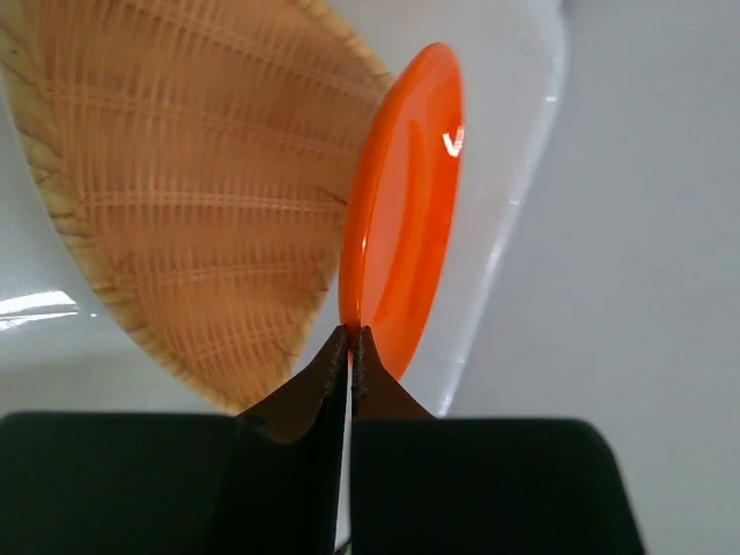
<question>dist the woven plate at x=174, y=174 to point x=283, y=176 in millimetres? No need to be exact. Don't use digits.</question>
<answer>sixty-eight millimetres</answer>
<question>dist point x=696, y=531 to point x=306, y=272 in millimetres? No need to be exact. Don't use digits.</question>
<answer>six hundred nineteen millimetres</answer>
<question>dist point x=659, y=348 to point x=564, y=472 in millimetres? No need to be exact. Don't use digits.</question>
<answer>six hundred fifty-two millimetres</answer>
